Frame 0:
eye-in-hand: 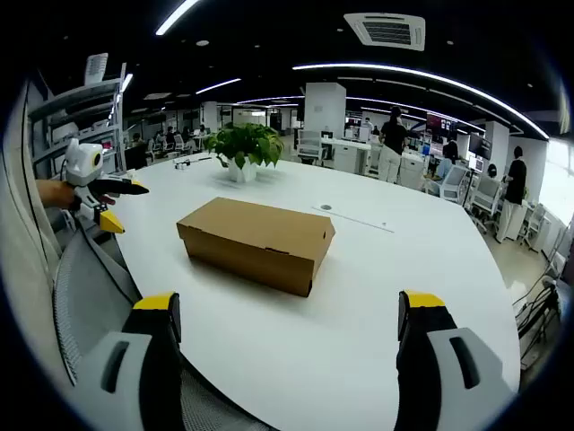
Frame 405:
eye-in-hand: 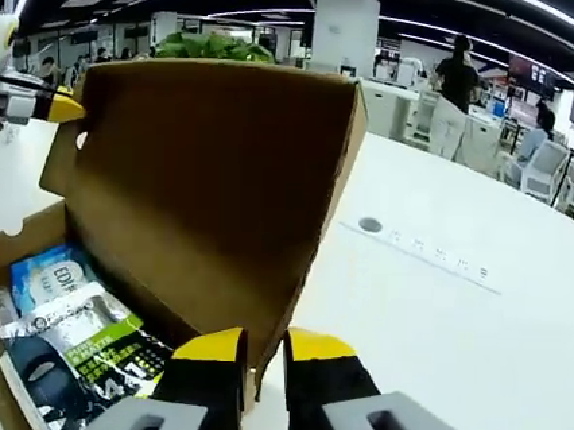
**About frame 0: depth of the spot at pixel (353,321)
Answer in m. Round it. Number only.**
0.26

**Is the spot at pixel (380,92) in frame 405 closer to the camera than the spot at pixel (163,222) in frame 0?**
no

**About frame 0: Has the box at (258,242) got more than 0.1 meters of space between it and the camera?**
yes

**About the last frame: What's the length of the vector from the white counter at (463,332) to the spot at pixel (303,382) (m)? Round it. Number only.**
0.31

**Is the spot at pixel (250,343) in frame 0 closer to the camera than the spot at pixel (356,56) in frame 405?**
yes

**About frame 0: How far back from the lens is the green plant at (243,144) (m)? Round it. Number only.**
0.77

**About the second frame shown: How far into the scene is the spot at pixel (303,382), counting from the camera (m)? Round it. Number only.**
0.07

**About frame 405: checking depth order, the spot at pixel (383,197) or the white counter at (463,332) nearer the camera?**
white counter at (463,332)

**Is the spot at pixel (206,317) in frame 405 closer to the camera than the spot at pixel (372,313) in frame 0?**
yes

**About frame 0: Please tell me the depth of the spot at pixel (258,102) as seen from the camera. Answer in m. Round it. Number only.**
5.26

